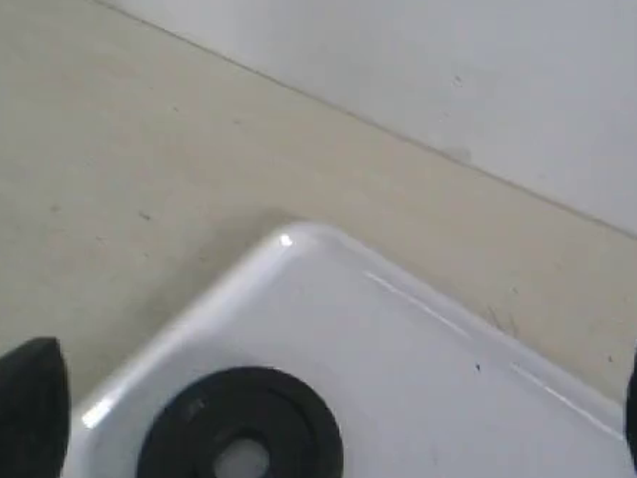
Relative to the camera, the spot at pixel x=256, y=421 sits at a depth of 14 in.
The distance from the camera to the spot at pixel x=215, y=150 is 19 in.
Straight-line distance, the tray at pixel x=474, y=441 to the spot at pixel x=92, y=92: 14 in.
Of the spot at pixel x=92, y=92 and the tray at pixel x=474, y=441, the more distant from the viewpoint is the spot at pixel x=92, y=92.
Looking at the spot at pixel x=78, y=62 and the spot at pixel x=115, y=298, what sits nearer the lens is the spot at pixel x=115, y=298.
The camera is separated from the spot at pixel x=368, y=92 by 19 in.
